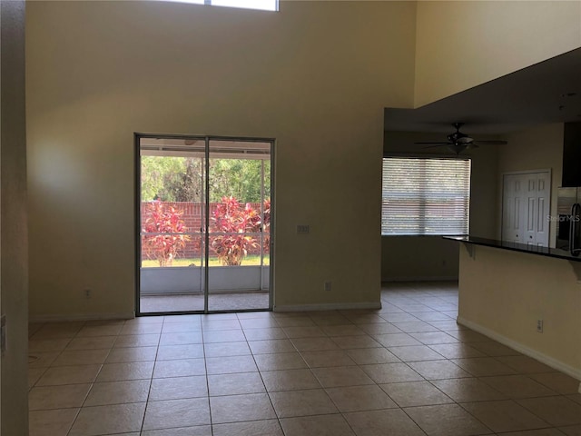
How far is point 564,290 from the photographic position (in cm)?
381

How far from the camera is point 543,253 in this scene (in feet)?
12.6

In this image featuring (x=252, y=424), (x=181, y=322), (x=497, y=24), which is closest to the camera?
(x=252, y=424)

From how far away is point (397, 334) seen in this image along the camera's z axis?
475cm

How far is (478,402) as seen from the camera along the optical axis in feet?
10.3

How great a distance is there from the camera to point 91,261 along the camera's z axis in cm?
522

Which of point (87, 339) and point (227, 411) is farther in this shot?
point (87, 339)

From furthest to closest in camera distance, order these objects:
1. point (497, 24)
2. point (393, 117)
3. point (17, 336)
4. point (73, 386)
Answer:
1. point (393, 117)
2. point (497, 24)
3. point (73, 386)
4. point (17, 336)

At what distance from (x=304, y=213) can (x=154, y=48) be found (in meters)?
2.69

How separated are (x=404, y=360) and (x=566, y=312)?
1438mm

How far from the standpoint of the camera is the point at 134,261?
5.32m

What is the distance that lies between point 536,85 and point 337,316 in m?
3.37

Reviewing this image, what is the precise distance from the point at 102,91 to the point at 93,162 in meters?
0.84

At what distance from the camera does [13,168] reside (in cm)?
132

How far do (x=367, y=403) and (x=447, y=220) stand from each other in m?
5.64

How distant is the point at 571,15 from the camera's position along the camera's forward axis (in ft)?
10.9

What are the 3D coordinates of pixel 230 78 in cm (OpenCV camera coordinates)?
(-74, -172, 542)

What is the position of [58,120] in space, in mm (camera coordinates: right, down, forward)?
(-2669, -1123, 5059)

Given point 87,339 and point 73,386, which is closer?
point 73,386

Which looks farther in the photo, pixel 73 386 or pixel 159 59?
pixel 159 59

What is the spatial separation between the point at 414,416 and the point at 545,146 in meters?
5.86

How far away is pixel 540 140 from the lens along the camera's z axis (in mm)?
7188

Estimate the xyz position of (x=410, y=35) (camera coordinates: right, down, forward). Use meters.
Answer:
(1.59, -2.41, 5.81)
